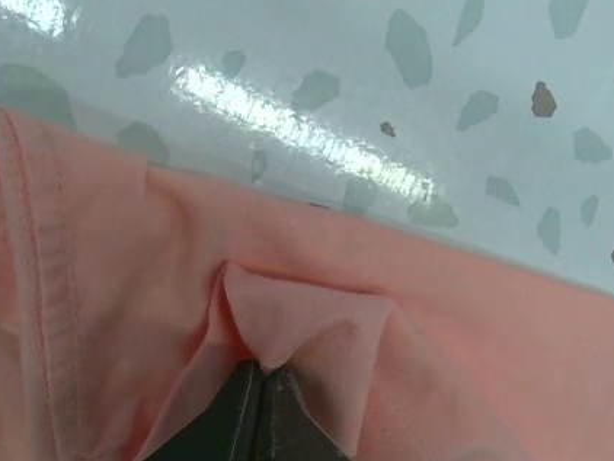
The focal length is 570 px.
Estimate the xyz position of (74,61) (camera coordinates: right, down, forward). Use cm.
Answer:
(-5.4, -3.9, 13.3)

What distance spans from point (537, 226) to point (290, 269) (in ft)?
0.280

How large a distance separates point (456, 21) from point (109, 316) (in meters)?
0.121

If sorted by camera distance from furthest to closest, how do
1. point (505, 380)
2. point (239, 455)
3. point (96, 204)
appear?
point (505, 380), point (96, 204), point (239, 455)

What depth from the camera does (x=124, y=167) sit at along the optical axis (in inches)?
4.98

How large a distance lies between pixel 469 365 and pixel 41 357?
0.424 feet

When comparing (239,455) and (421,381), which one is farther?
(421,381)

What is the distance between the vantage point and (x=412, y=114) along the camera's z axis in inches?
6.41

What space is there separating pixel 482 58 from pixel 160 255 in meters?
0.105

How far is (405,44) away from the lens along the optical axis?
158 millimetres

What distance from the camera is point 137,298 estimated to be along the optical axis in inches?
5.35

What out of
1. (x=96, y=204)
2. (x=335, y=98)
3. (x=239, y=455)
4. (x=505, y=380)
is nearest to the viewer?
(x=239, y=455)

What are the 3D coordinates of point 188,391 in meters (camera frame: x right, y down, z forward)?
(-0.031, 0.042, 0.144)

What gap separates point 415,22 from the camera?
0.158m

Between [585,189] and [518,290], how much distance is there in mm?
39

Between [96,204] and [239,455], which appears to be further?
[96,204]

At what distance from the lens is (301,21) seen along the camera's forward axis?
0.148 meters

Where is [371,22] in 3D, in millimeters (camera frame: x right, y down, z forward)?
(17, -54, 154)

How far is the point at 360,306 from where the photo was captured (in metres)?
0.156

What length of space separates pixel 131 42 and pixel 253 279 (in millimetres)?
64

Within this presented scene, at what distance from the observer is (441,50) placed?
16.2 cm

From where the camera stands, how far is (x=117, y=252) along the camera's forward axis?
129 mm

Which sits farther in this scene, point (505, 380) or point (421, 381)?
point (505, 380)
